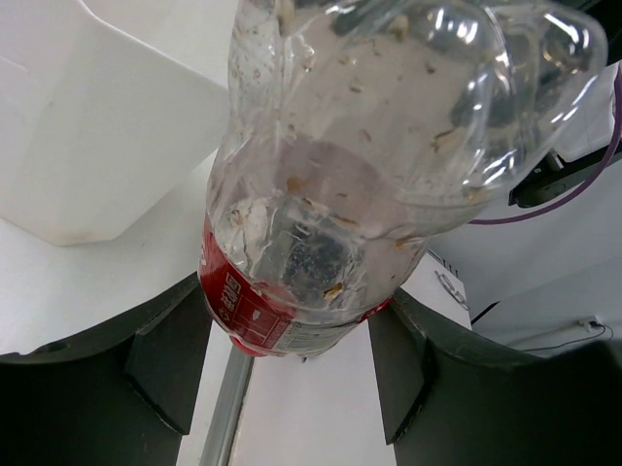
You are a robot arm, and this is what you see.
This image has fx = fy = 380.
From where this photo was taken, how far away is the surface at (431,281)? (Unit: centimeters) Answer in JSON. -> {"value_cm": 91.6}
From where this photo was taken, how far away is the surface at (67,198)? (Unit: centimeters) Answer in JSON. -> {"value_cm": 33.6}
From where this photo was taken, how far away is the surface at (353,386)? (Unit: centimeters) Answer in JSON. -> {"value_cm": 9.0}
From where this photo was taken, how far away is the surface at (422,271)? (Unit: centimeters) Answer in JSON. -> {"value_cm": 90.9}
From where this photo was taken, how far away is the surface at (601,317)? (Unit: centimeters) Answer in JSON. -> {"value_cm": 179.9}
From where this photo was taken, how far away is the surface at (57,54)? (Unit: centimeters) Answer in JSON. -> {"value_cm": 22.5}
